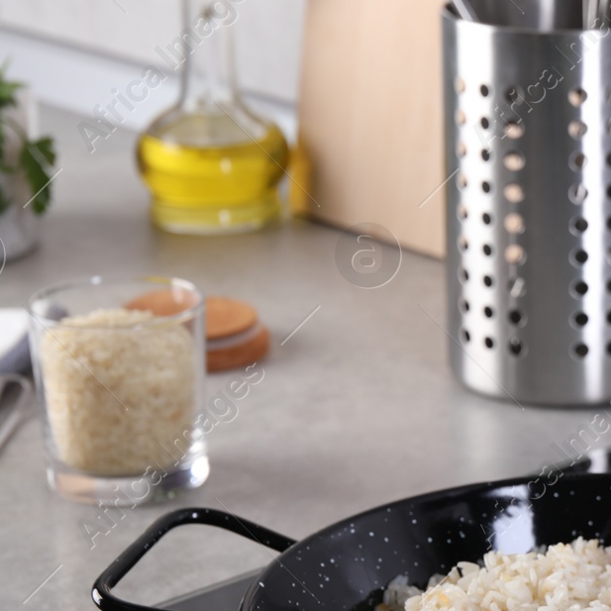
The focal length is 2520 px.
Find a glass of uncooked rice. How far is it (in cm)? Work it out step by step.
Position in the image: (120, 387)
Edges: (111, 279), (130, 504)
Size in pixels = √((130 - 111)² + (504 - 279)²) = 226 px
Actual size ≈ 9.6 cm
Distance = focal length · actual size / size in pixels = 2520 · 9.6 / 226 = 107.0 cm
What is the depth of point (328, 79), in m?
1.420
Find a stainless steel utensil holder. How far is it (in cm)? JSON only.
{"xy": [566, 200], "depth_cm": 112.1}
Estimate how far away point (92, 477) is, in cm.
106.6
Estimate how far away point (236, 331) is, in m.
1.215
